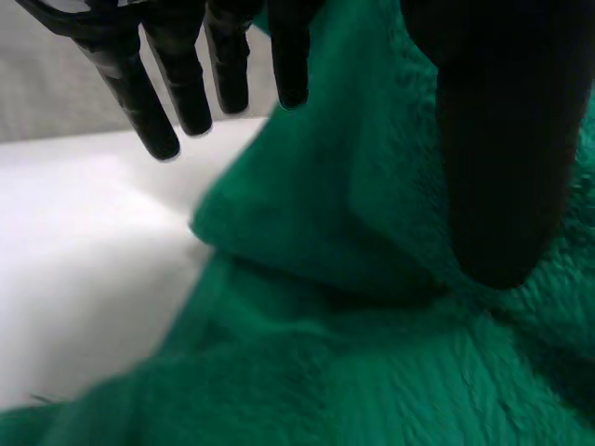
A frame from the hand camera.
I want to know how far the surface at (25, 15) is from the camera. Use inches. Leave out the unit.

18.8

I want to know how far the surface at (28, 108) is from the camera. Use inches. Leave out the unit.

20.1

I want to know how far the surface at (8, 129) is from the camera. Use inches. Leave out the unit.

19.7

